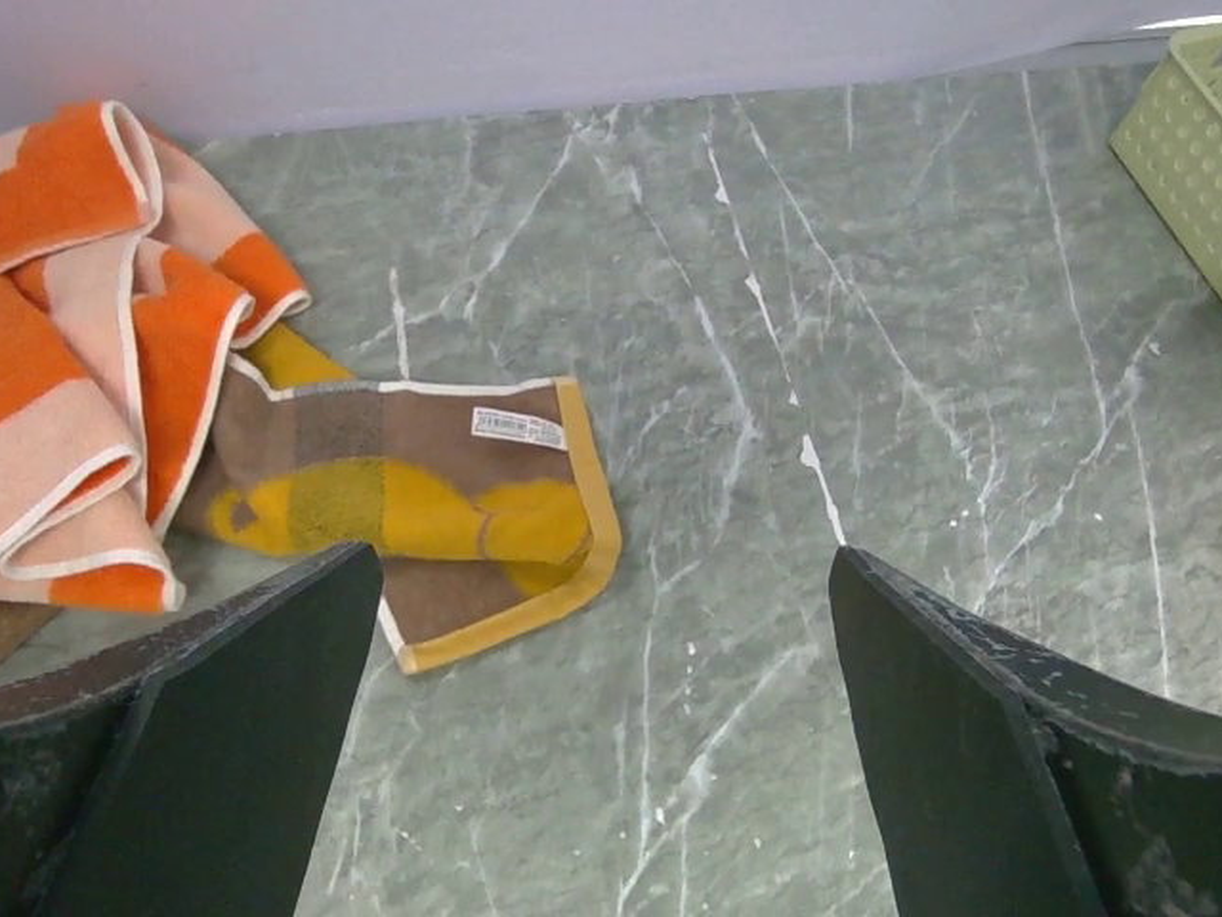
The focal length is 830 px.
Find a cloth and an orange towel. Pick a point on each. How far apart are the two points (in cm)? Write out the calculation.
Cloth: at (449, 472), depth ≈ 43.4 cm
Orange towel: at (50, 291), depth ≈ 41.0 cm
Difference across the image ≈ 21.6 cm
Depth difference = 43.4 - 41.0 = 2.4 cm
Distance = √(difference across the image² + depth difference²) = √(21.6² + 2.4²) = 21.7 cm
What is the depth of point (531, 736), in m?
0.405
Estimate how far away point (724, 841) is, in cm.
39.6
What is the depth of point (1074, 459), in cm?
50.3
